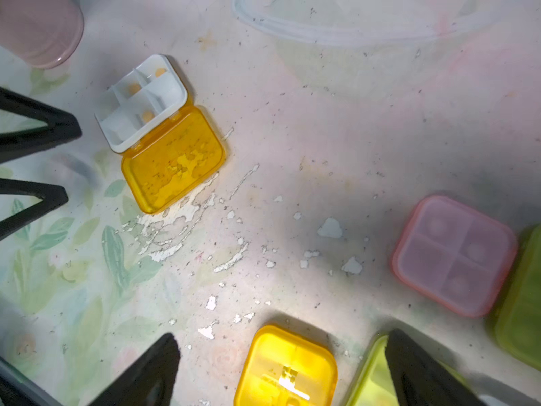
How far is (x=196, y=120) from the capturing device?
24.3 cm

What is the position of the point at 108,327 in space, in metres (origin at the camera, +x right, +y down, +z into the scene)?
(-0.158, 0.114, 0.224)

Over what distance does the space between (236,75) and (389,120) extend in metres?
0.16

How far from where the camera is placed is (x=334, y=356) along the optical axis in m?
0.19

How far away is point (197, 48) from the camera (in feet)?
0.86

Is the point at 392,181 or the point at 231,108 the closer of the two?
the point at 392,181

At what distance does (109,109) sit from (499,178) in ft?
1.28

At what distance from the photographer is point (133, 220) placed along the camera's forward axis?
240 mm

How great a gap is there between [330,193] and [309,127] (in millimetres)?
65

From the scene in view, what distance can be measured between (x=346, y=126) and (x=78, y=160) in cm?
29.3

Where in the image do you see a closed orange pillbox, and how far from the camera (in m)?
(286, 365), 0.178 m

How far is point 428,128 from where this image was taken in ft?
0.67

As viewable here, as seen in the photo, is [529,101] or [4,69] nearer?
[529,101]

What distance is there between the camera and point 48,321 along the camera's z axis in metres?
0.24

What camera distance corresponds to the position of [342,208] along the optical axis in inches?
8.10

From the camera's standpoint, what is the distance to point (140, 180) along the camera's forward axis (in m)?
0.24

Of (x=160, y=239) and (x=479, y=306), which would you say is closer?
(x=479, y=306)

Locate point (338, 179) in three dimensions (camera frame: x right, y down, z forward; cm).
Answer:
(6.4, -2.0, 21.1)
